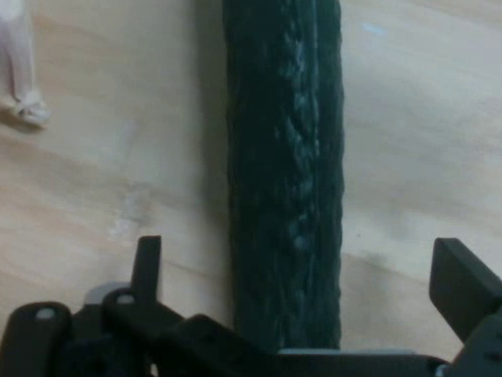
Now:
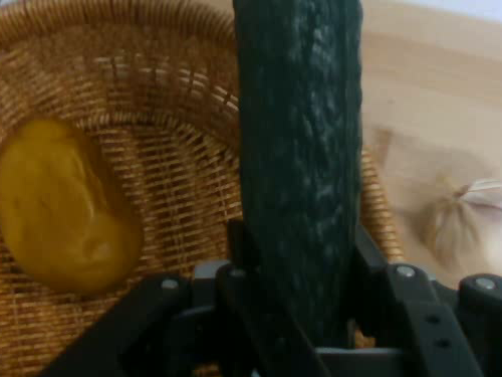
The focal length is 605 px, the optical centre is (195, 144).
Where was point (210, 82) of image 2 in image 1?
out of view
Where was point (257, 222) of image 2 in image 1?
moved
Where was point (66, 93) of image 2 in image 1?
out of view
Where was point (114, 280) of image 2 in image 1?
out of view
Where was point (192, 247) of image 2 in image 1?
out of view
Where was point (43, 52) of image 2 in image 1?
out of view
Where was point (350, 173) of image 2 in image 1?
moved
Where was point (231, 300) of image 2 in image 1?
on the gripper
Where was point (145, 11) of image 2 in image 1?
out of view
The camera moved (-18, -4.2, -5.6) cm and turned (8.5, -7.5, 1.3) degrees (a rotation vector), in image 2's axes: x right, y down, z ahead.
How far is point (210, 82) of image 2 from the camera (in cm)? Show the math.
Same point in image 1: out of view, so can't triangulate
Depth by eye ≈ 30.8 cm
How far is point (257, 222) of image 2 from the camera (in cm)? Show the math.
Same point in image 1: it moved, so can't triangulate
Depth by eye ≈ 15.4 cm
